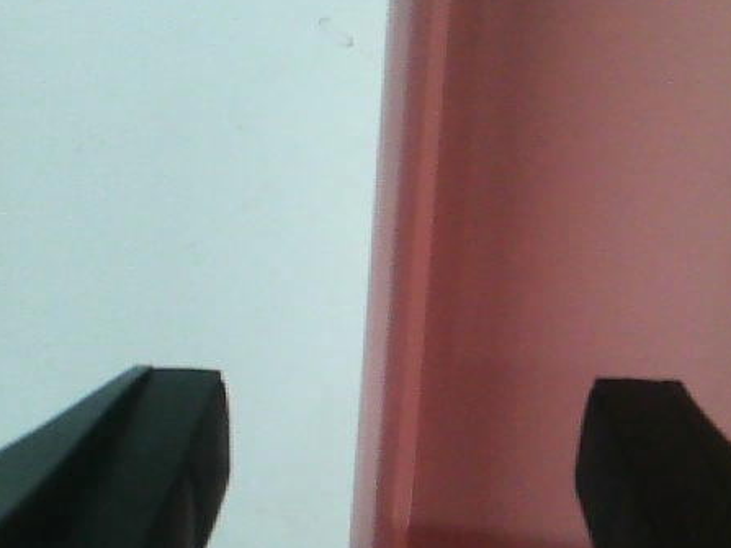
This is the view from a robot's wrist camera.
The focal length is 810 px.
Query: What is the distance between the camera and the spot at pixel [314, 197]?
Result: ~265 millimetres
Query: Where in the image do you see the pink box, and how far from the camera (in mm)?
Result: [674, 195], 247 millimetres
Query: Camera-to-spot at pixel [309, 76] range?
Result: ~261 millimetres
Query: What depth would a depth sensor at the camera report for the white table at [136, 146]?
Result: ~269 millimetres
